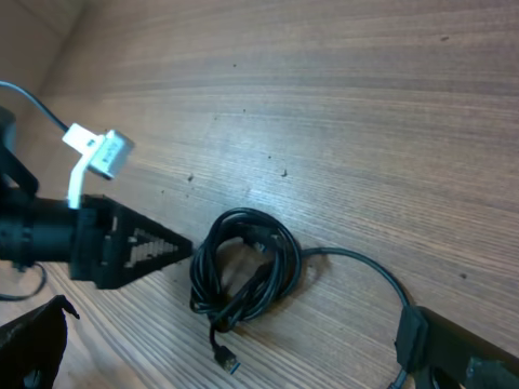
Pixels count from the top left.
gripper to the black plug @ 225,357: go left or go right?
Answer:
left
Would moving the gripper 10 centimeters in its pointing direction leave it still before the black plug @ 225,357?
Answer:
yes
From what the wrist cam shows, up or down to be dead-on the black plug @ 225,357?
Answer:
down
